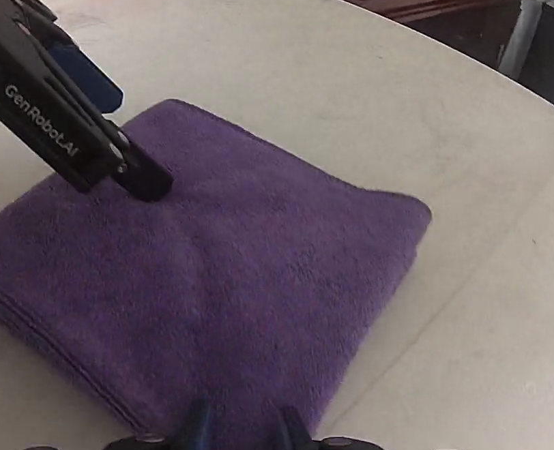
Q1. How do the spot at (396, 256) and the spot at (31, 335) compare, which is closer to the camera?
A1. the spot at (31, 335)

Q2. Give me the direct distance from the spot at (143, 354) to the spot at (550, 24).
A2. 1.562 meters

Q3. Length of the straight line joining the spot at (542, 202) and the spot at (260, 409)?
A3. 0.200 meters

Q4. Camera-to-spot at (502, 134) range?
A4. 0.304 meters

